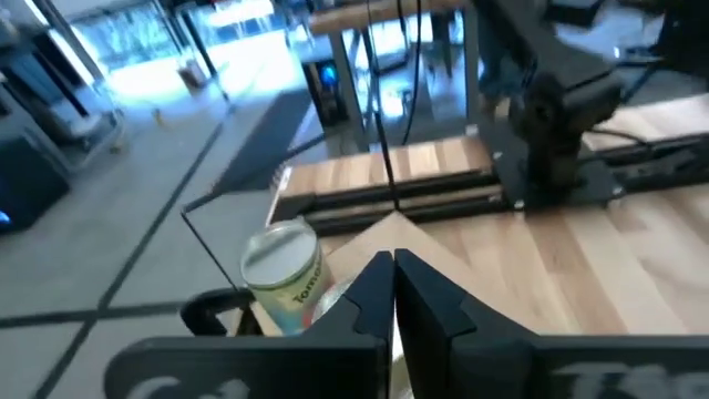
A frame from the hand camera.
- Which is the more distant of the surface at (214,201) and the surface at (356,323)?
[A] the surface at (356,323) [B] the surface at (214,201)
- B
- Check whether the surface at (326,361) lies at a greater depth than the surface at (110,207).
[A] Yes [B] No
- B
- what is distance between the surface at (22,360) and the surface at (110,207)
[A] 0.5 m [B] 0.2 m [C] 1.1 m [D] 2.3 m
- C
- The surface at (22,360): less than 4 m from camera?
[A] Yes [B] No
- A
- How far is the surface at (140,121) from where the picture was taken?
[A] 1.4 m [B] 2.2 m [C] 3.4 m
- C
